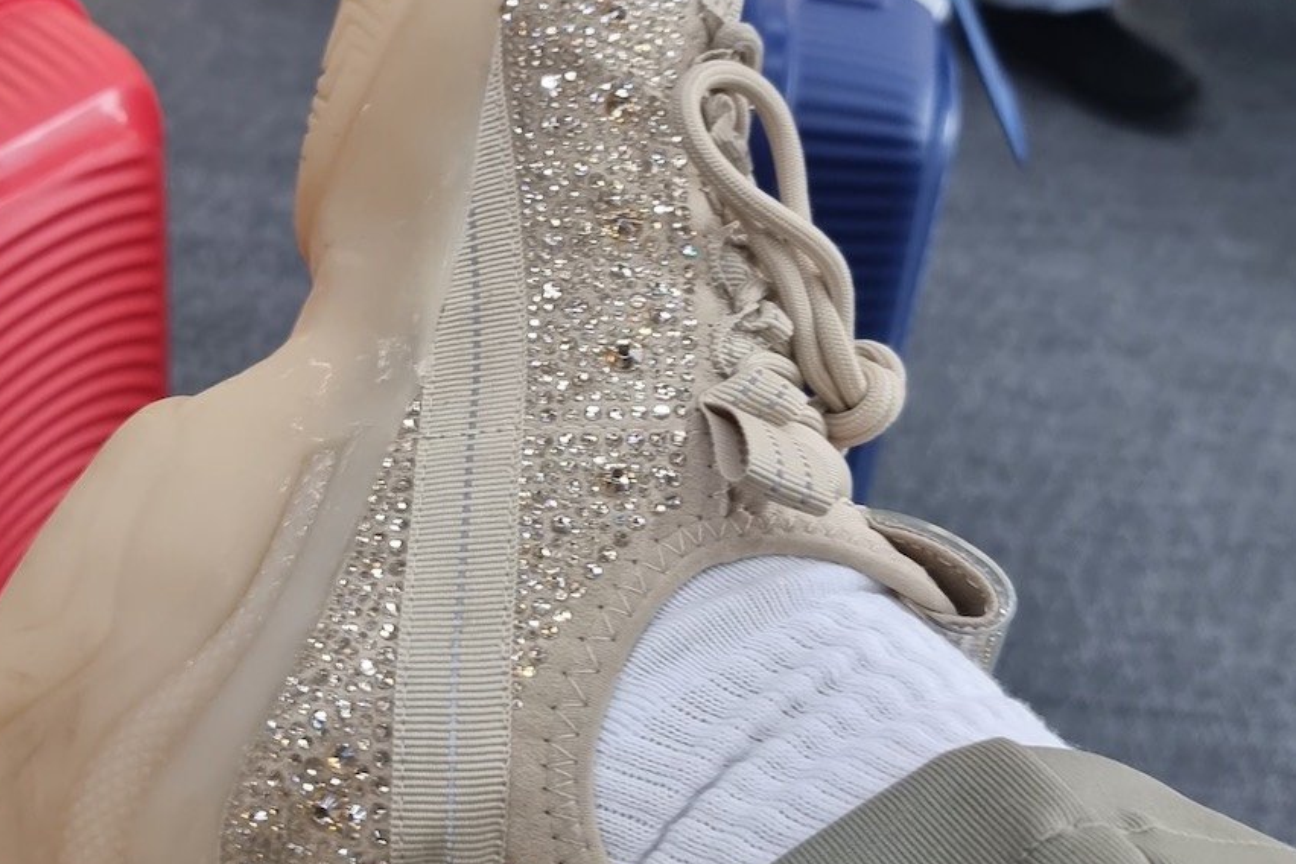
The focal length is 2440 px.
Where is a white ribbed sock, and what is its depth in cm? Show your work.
Position in the image: (771, 724)
Endpoints: (601, 826), (933, 632)
Apparent size = √((933 − 601)² + (826 − 632)²) = 385 px
True size ≈ 6.9 cm
Depth = focal length × true size ÷ apparent size = 2440 × 6.9 ÷ 385 = 43.7 cm
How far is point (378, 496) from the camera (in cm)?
46.9
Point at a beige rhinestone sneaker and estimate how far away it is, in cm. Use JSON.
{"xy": [451, 464], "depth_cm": 46.9}
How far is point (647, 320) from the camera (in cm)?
48.5
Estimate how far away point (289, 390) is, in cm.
48.9
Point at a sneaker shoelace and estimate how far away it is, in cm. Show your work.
Position in the image: (776, 298)
Endpoints: (723, 40), (820, 508)
Apparent size = √((820 − 723)² + (508 − 40)²) = 478 px
True size ≈ 9.8 cm
Depth = focal length × true size ÷ apparent size = 2440 × 9.8 ÷ 478 = 50.0 cm
